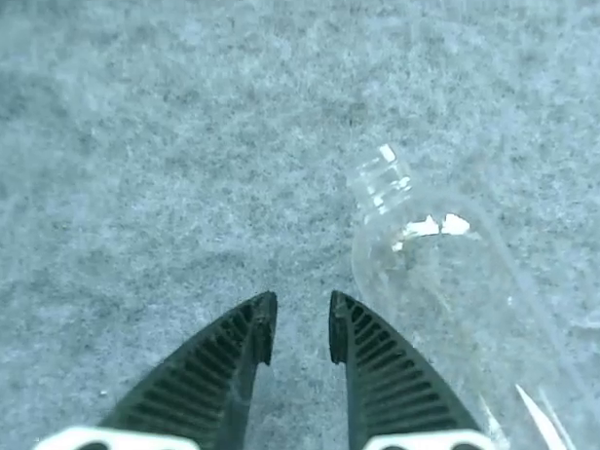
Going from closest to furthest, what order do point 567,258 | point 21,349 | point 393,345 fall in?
point 393,345, point 21,349, point 567,258

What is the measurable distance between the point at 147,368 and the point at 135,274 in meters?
0.028

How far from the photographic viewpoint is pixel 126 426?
3.05 inches

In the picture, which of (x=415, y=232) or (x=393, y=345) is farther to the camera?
(x=415, y=232)

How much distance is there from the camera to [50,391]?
0.126 m

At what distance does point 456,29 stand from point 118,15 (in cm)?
11.7

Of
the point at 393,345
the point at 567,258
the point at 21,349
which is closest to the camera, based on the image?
the point at 393,345

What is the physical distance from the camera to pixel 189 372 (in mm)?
92

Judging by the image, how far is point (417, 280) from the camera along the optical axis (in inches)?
5.65

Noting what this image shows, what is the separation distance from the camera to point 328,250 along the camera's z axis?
14.2cm

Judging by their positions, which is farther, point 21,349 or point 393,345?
point 21,349

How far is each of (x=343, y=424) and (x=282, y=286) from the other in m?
0.045

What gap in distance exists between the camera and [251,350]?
10.6 cm

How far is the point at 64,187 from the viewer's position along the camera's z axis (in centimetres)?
13.5

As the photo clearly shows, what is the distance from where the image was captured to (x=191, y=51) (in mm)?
146

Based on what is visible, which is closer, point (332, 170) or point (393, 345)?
point (393, 345)

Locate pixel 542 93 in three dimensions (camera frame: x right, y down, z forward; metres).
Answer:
(0.090, -0.049, 0.160)

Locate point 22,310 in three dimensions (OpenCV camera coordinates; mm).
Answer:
(-79, 24, 129)

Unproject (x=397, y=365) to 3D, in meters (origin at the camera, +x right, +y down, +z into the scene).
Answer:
(0.021, 0.031, 0.095)

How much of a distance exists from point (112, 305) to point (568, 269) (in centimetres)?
15.0

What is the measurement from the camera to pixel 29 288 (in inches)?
5.12

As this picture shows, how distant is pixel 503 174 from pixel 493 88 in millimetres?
33

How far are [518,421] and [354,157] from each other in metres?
0.101
